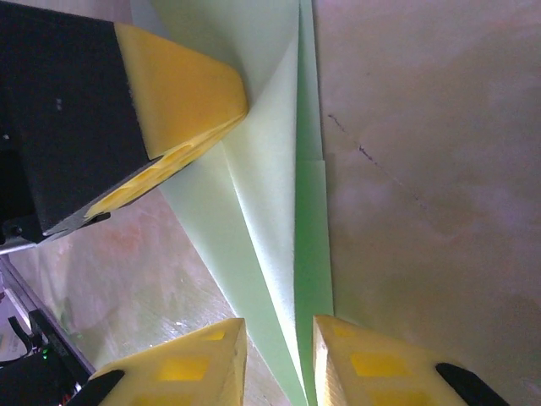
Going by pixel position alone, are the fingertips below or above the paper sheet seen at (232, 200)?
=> below
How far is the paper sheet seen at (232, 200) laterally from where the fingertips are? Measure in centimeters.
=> 1.7 centimeters left
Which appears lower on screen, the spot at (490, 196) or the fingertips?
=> the fingertips
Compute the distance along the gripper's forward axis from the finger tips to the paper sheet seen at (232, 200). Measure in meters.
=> about 0.046 meters
